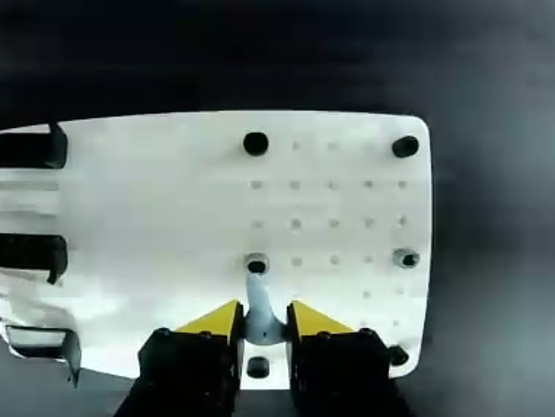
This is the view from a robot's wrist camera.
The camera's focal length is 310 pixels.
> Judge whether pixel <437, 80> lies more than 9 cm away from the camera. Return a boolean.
True
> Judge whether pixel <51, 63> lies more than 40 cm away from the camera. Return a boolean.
False
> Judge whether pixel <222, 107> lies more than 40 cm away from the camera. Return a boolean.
False
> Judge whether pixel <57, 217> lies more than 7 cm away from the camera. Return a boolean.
True
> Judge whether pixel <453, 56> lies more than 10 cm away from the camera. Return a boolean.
True
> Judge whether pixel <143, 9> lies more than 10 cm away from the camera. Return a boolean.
True
